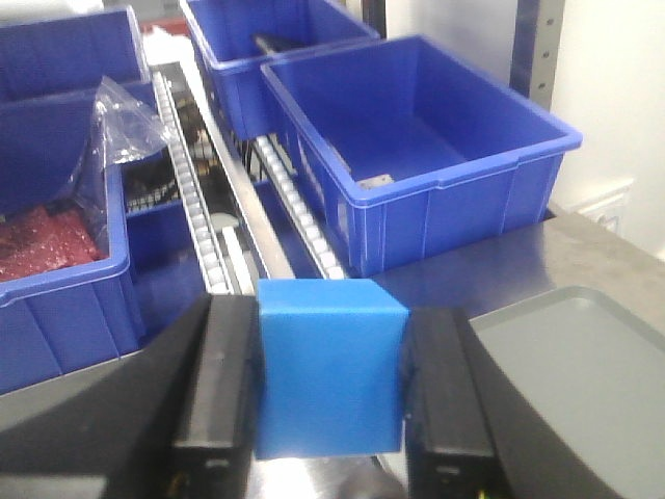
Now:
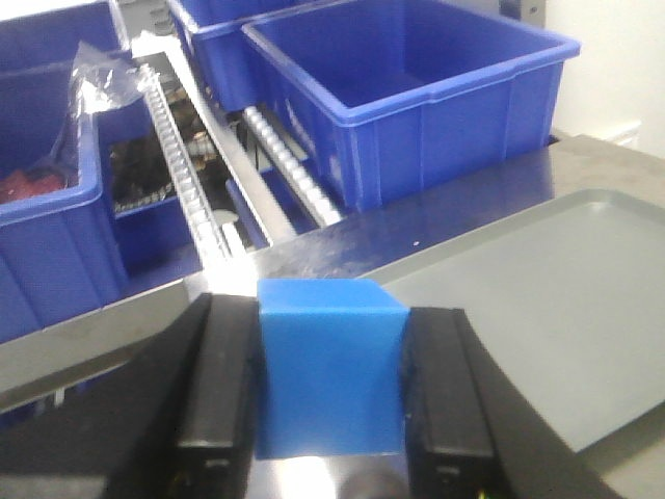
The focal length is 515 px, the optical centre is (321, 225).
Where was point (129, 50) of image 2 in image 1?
[150, 81]
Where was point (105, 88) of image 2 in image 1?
[128, 133]
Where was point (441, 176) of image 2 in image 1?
[441, 246]
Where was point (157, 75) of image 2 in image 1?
[169, 84]
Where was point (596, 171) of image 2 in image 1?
[585, 258]
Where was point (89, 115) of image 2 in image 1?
[114, 166]
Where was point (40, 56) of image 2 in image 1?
[55, 61]
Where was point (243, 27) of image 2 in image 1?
[261, 67]
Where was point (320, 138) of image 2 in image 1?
[329, 193]
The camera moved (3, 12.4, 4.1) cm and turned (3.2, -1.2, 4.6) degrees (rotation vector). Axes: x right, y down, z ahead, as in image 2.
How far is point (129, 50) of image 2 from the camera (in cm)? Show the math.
In image 1: (150, 81)
Lens distortion: small
Corrected for the turn = (150, 81) rotated by (-3.2, 1.2, -4.6) degrees = (154, 126)
Disparity in y = 126 - 50 = 76 px
Pixels from centre = 126 - 225 = -99 px
Depth = (focal length · move down - pixels from centre · move ahead) / disparity = (515 · 12.4 - (-99) · 4.1) / 76 = (6386 - (-405.9)) / 76 = 6791.9 / 76 = 89.4 cm
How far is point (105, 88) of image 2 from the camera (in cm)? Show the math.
In image 1: (128, 133)
Lens distortion: small
Corrected for the turn = (128, 133) rotated by (-3.2, 1.2, -4.6) degrees = (136, 178)
Disparity in y = 178 - 88 = 90 px
Pixels from centre = 178 - 225 = -47 px
Depth = (focal length · move down - pixels from centre · move ahead) / disparity = (515 · 12.4 - (-47) · 4.1) / 90 = (6386 - (-192.7)) / 90 = 6578.7 / 90 = 73.1 cm
